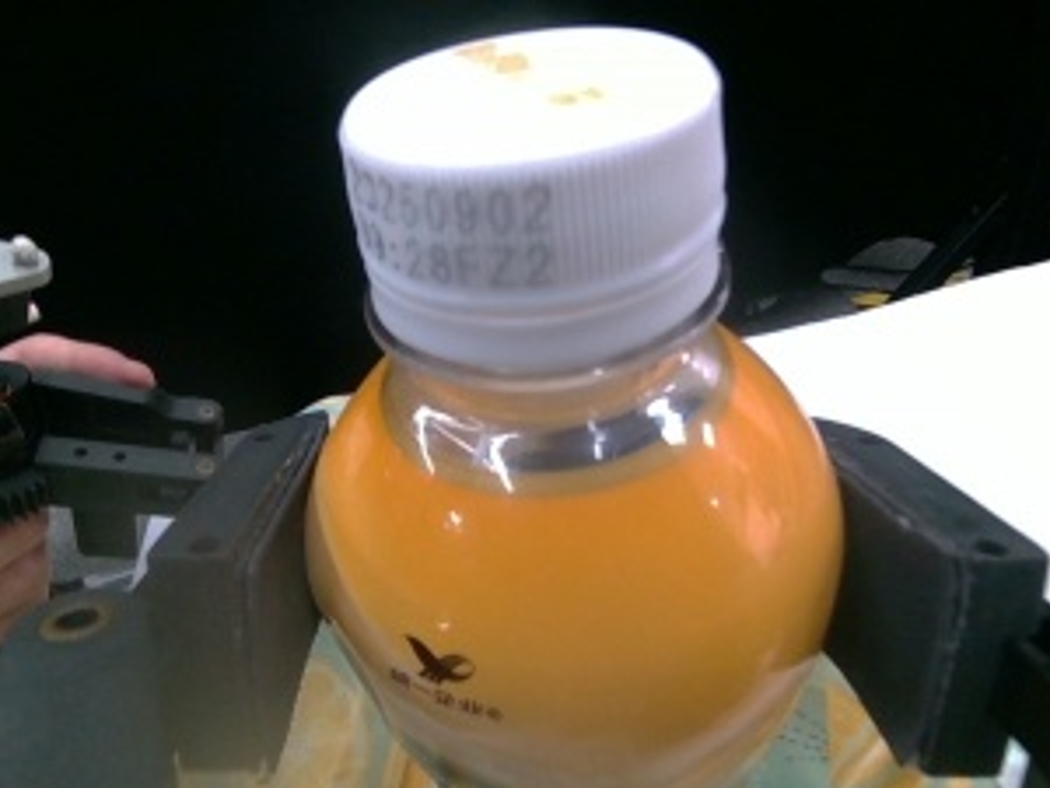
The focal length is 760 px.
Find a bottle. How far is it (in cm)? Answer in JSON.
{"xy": [575, 527], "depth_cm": 6.7}
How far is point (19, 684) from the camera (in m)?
0.058
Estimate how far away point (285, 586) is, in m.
0.080
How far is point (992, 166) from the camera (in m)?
1.273
